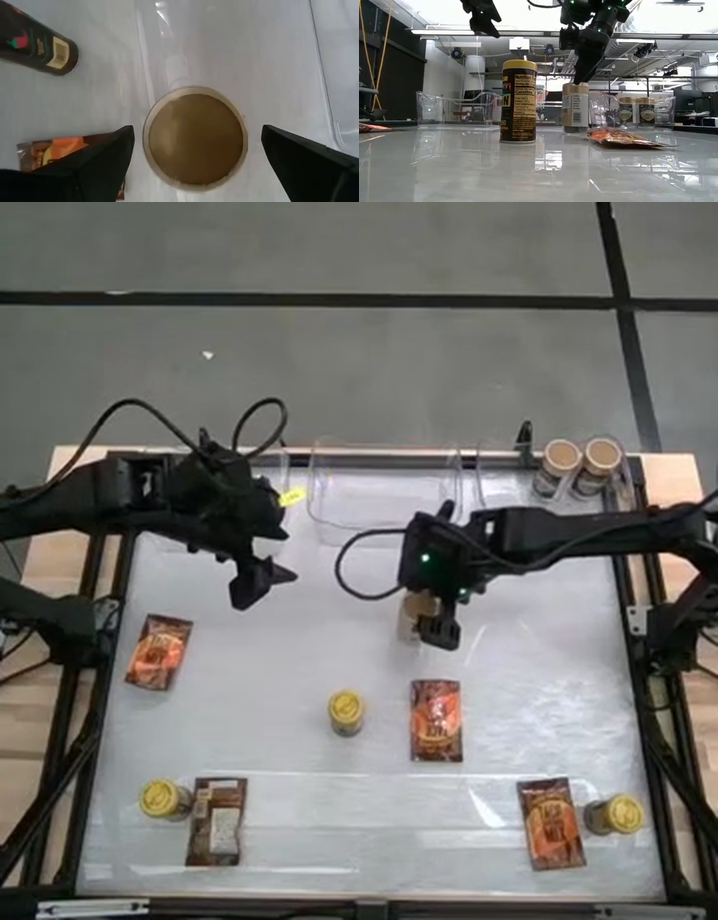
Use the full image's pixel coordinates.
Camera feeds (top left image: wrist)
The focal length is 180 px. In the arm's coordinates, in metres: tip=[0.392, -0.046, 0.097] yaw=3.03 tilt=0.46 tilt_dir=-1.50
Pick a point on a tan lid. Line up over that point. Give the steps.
Tan lid: at (195, 137)
Spot straight below the gripper: (201, 132)
Offset right in the image ≈ -0.003 m
Offset up in the image ≈ -0.003 m
Image right, in the arm's axes = (cos(yaw), sin(yaw)) = (cos(3.03), sin(3.03)) = (-0.994, 0.111)
Image up, in the arm's axes = (-sin(yaw), cos(yaw)) = (-0.111, -0.994)
Move = offset right * image right + offset up * image up = -0.003 * (-0.994, 0.111) + (-0.003) * (-0.111, -0.994) = (0.003, 0.003) m
New position = tip + move = (0.392, -0.046) + (0.003, 0.003) = (0.395, -0.043) m
Distance to move = sqrt(0.003^2 + 0.003^2) = 0.004 m
Already lined up (within 0.02 m)? 0.004 < 0.02, so yes
